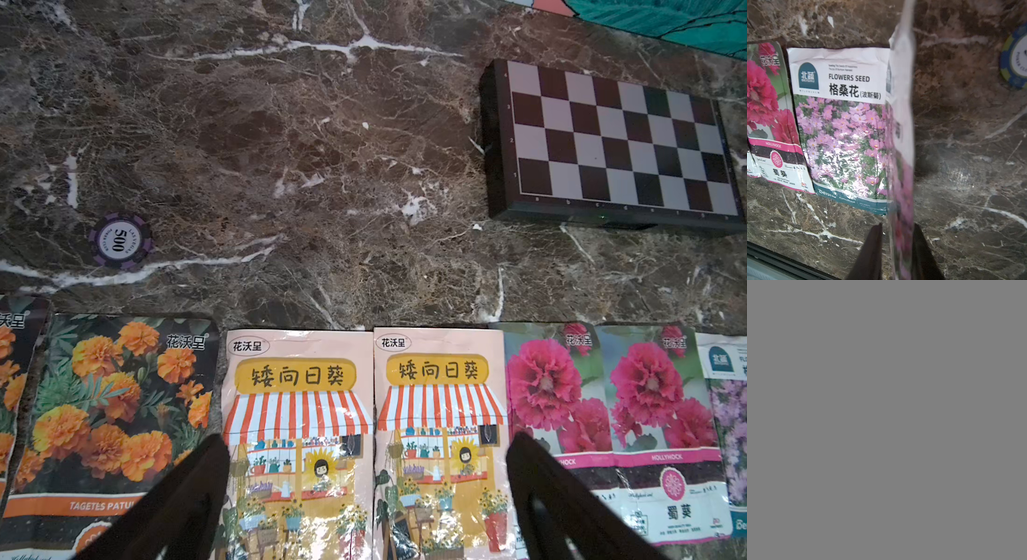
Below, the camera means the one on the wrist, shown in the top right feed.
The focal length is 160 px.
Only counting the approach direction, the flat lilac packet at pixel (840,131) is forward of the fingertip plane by 94 mm.
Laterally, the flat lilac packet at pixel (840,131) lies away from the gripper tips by 58 mm left.
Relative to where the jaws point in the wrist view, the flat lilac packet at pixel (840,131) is 24 mm up.
